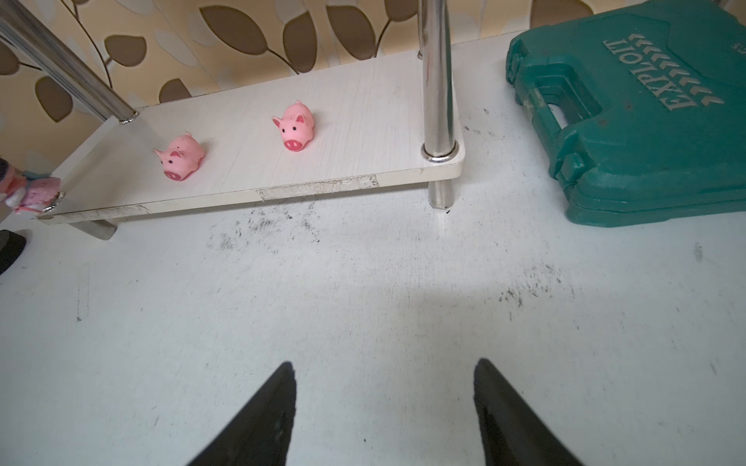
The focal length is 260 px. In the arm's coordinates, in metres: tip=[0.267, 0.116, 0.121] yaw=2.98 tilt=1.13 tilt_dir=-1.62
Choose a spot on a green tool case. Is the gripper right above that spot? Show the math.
Green tool case: pixel (641, 70)
Spot straight below the gripper: (417, 410)
Gap right in the image ≈ 0.224 m
Gap up in the image ≈ 0.227 m
Image right, in the arm's axes = (cos(yaw), sin(yaw)) = (cos(2.98), sin(2.98)) = (-0.987, 0.161)
Image up, in the arm's axes = (-sin(yaw), cos(yaw)) = (-0.161, -0.987)
Move = gap right × image right + gap up × image up = 0.224 × (-0.987, 0.161) + 0.227 × (-0.161, -0.987) = (-0.258, -0.188) m
Target = tip + move = (0.267, 0.116) + (-0.258, -0.188) = (0.009, -0.072) m
Length of the move = √((-0.258)² + (-0.188)²) = 0.319 m
Lined up (within 0.02 m)? 0.319 ≥ 0.02, so no
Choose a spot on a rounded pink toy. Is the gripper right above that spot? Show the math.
Rounded pink toy: pixel (296, 123)
Spot straight below the gripper: (417, 410)
Gap right in the image ≈ -0.093 m
Gap up in the image ≈ 0.220 m
Image right, in the arm's axes = (cos(yaw), sin(yaw)) = (cos(2.98), sin(2.98)) = (-0.987, 0.161)
Image up, in the arm's axes = (-sin(yaw), cos(yaw)) = (-0.161, -0.987)
Move = gap right × image right + gap up × image up = -0.093 × (-0.987, 0.161) + 0.220 × (-0.161, -0.987) = (0.056, -0.232) m
Target = tip + move = (0.267, 0.116) + (0.056, -0.232) = (0.323, -0.116) m
Length of the move = √(0.056² + (-0.232)²) = 0.239 m
Lined up (within 0.02 m)? 0.239 ≥ 0.02, so no
